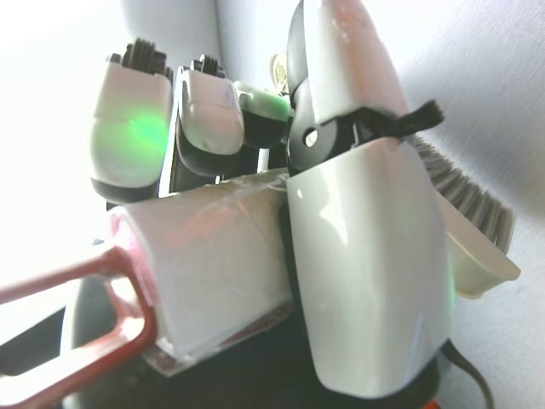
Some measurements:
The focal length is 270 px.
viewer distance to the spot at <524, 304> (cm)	21.4
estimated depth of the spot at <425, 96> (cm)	18.8
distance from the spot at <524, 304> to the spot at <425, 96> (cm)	19.0
